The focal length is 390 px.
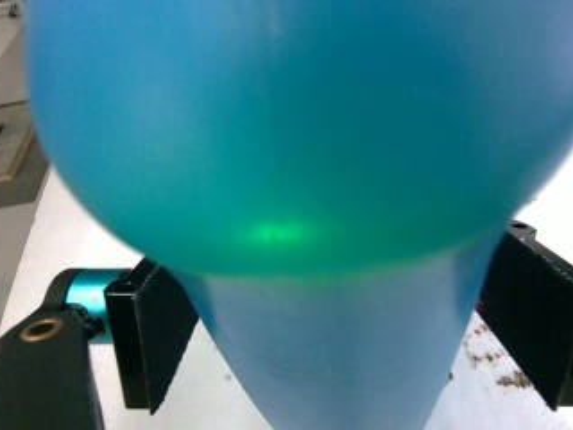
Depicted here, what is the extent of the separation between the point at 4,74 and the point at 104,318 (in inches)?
87.63

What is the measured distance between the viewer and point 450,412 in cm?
15.0

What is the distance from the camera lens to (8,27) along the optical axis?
2095mm

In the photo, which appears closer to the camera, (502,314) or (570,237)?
(502,314)

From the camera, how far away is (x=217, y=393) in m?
0.17

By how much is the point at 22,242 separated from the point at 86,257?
113.8cm

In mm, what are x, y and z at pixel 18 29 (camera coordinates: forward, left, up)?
(2065, 1410, 977)

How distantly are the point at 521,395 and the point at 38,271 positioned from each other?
251 mm

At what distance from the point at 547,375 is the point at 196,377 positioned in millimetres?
141

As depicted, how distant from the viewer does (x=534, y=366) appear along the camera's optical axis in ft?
0.26

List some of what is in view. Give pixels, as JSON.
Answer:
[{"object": "blue bottle", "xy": [319, 135]}]

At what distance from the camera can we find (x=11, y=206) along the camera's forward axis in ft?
4.13

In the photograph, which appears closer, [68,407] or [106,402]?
[68,407]

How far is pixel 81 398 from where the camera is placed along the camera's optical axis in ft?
0.16

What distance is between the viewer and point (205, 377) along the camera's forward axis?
0.572ft

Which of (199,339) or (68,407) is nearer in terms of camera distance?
(68,407)

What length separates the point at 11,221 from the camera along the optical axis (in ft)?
3.99

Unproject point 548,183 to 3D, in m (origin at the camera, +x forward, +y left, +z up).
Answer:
(0.207, -0.142, 0.017)
